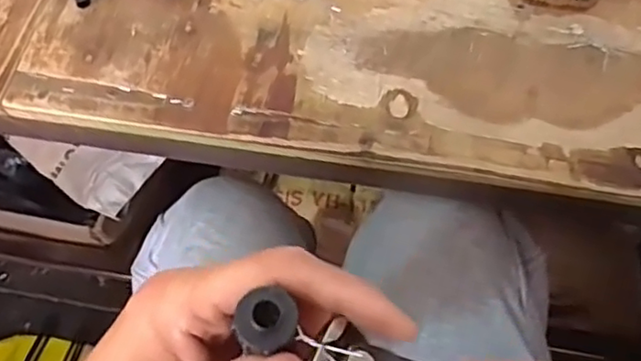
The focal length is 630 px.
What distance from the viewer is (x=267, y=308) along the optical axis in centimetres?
19.3

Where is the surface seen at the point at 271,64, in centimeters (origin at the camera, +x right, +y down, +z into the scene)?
(-3.5, -8.3, 45.0)

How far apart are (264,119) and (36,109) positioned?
0.531 feet

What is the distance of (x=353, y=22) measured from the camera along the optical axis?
46.0 centimetres

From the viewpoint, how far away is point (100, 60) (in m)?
0.459

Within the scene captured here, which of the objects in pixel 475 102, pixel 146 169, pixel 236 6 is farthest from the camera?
pixel 146 169

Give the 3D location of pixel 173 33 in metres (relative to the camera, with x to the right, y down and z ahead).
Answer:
(-0.108, -0.108, 0.466)

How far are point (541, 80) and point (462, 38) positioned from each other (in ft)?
0.210

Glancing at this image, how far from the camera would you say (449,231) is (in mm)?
448

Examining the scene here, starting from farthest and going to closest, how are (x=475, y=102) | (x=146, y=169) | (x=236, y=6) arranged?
(x=146, y=169), (x=236, y=6), (x=475, y=102)

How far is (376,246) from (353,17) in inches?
6.93

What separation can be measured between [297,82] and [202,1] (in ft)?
0.338

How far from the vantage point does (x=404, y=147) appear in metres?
0.417

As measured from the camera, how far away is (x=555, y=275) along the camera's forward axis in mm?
1012

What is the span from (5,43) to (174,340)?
13.88 inches

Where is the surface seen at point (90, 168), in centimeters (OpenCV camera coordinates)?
(-32.3, -1.8, 90.4)

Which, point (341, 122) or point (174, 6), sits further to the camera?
point (174, 6)

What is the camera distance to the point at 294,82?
17.42 inches

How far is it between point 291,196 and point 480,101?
0.759 m

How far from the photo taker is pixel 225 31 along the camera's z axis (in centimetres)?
46.4

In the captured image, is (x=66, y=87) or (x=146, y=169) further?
(x=146, y=169)

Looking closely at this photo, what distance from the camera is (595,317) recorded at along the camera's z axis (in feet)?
3.270
